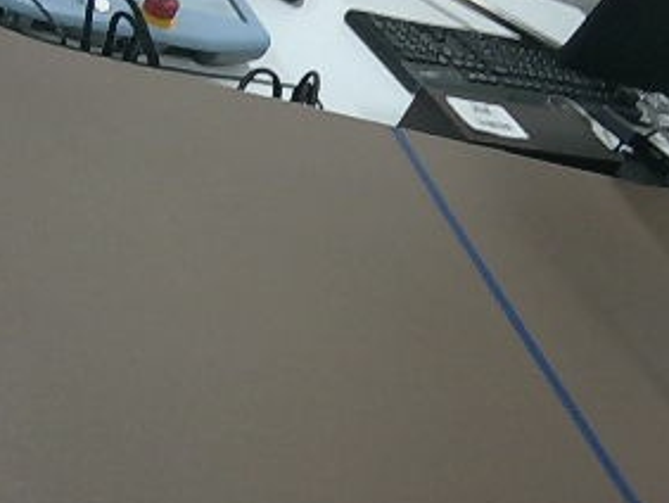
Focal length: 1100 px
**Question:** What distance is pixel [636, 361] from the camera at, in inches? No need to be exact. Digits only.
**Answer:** 26

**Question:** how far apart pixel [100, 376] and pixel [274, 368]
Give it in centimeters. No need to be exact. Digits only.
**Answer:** 9

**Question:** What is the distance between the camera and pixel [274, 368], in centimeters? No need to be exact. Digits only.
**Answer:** 51

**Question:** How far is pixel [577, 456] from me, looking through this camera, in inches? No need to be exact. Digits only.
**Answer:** 23

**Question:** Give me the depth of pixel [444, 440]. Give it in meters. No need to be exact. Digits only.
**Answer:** 0.53

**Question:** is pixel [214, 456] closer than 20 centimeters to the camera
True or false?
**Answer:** false

